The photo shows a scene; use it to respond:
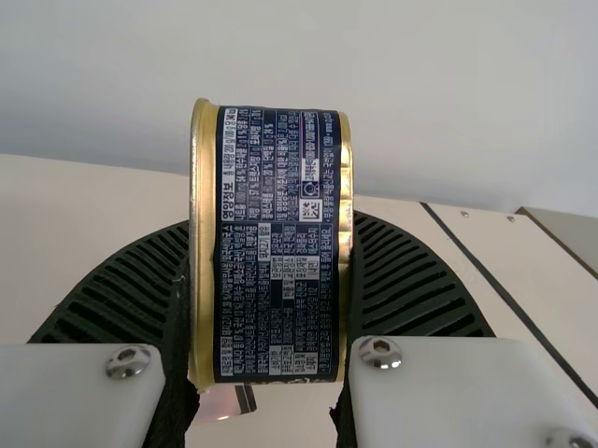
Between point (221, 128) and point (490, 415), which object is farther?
point (221, 128)

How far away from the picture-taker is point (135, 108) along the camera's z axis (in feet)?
1.328

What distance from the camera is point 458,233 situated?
0.553 m

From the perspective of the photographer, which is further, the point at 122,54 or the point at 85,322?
the point at 122,54

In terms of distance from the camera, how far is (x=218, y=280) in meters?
0.102

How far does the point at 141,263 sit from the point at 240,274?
28mm

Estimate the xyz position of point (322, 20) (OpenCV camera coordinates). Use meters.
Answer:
(0.027, -0.223, 0.407)

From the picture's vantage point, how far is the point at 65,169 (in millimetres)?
354

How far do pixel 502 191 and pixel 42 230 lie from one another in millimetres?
786

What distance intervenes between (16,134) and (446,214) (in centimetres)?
58.3

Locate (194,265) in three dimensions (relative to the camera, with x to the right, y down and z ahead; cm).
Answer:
(-2.9, 1.3, 10.1)

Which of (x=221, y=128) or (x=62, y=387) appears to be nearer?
(x=62, y=387)

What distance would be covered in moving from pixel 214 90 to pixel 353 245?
14.60 inches

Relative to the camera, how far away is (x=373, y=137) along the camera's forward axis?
1.796 ft

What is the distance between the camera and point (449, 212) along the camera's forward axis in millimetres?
603

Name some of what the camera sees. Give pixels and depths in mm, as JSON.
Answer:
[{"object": "can", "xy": [280, 243], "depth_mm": 104}]

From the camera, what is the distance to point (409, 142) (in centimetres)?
57.2

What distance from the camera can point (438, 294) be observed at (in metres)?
0.091
